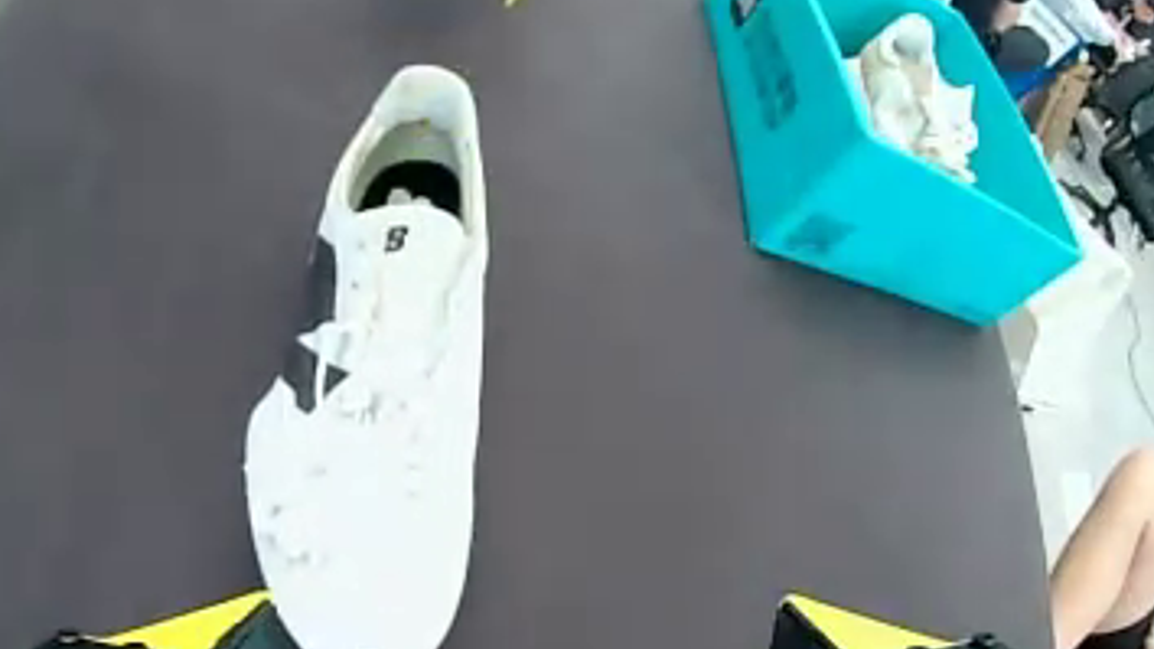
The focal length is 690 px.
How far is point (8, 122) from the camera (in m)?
0.35
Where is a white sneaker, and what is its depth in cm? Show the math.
Position in the image: (373, 373)
Edges: (283, 372), (482, 382)
Apparent span = √((482 - 283)² + (382 - 372)²) = 199 px
True span ≈ 9.0 cm
Distance = focal length · true span / apparent span = 690 · 9.0 / 199 = 31.2 cm
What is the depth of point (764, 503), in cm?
41.0
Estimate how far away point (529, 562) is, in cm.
35.0
